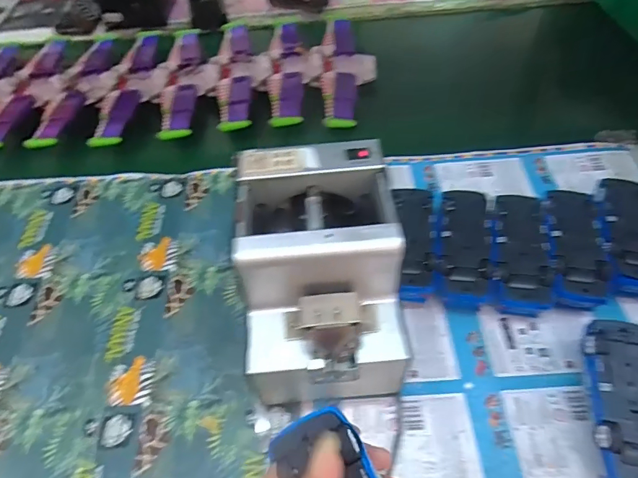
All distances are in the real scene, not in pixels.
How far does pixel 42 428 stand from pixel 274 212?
0.920ft

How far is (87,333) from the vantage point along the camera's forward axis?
1.427 ft

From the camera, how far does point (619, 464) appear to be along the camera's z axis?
0.315 meters

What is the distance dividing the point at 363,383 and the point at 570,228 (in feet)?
0.857

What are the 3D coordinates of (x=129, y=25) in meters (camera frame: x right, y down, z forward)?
(-0.354, -0.399, 0.811)

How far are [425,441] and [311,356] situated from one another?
0.417ft

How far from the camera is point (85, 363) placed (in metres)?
0.416

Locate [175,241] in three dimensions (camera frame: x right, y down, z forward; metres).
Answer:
(-0.165, 0.003, 0.501)

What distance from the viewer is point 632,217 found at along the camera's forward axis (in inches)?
17.54

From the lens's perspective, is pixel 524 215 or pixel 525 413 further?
pixel 524 215

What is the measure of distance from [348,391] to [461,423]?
0.099 m

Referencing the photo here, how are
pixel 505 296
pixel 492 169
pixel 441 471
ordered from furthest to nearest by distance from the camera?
pixel 492 169, pixel 505 296, pixel 441 471

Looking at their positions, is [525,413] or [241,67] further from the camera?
[241,67]

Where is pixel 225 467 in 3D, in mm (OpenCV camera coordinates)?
(-76, 186, 353)

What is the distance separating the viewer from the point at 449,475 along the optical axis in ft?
1.136

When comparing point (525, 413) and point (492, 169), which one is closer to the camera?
point (525, 413)

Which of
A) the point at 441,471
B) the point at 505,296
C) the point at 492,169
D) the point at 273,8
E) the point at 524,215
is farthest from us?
the point at 273,8

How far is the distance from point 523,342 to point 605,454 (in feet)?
0.361

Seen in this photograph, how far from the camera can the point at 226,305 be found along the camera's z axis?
0.446 metres

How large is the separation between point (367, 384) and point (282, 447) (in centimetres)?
14.5

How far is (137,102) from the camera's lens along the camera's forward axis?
0.644 m

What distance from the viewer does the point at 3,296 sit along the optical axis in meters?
0.465

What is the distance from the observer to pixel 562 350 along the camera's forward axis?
0.402 meters
